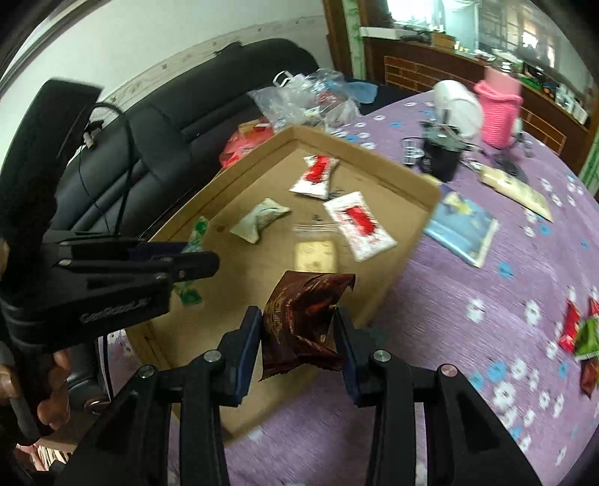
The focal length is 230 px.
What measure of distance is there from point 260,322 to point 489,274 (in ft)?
0.703

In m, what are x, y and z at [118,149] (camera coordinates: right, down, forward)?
(-0.711, -0.409, 0.642)

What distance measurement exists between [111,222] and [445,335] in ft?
3.510

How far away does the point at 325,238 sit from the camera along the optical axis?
202 millimetres

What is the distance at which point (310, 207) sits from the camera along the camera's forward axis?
23.0 centimetres

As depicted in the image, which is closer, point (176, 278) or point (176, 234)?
point (176, 278)

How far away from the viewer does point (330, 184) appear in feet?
0.795

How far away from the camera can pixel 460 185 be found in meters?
0.229

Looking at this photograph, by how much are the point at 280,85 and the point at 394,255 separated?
107.7 centimetres

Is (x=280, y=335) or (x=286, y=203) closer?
(x=280, y=335)

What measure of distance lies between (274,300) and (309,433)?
119 mm

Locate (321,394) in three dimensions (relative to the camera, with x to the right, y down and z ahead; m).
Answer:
(0.019, 0.108, 0.150)

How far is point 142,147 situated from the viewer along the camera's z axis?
2.282 feet

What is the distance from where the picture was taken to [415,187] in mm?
198

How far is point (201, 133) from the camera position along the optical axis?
32.02 inches

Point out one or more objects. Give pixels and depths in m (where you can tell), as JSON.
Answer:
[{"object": "flat long packet", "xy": [519, 189]}, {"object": "pink knitted holder", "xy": [499, 103]}, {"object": "purple flowered tablecloth", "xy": [487, 284], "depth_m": 0.162}, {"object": "dark red snack packet", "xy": [302, 317], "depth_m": 0.102}, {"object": "blue booklet", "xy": [462, 227], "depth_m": 0.193}]

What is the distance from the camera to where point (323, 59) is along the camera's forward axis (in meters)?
1.089

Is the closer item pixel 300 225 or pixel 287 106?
pixel 300 225
